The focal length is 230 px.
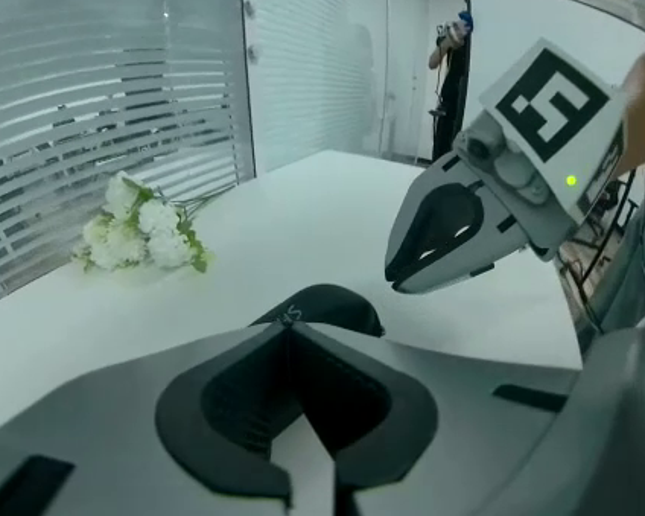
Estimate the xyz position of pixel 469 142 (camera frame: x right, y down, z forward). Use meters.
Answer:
(0.101, -0.073, 0.132)

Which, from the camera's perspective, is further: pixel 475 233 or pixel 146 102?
pixel 146 102

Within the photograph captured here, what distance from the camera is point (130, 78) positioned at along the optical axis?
0.635 feet

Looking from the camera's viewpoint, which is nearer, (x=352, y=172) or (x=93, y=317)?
(x=93, y=317)

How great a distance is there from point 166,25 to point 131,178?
26.8cm

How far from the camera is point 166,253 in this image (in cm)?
20.6

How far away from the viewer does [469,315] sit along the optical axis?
23.6cm

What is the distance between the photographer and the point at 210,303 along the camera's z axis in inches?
8.48

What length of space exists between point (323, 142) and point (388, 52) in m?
0.864

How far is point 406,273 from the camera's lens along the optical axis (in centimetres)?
17.5

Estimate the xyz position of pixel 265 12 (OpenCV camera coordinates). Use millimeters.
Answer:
(-101, -505, 303)

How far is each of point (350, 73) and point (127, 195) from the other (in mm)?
855

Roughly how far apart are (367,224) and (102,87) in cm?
44.2

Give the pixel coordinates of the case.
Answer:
(333, 306)

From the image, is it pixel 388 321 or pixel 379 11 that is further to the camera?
pixel 379 11

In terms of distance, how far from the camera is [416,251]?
185mm

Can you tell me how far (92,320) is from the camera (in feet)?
0.546

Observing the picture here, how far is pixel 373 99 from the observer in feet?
3.130
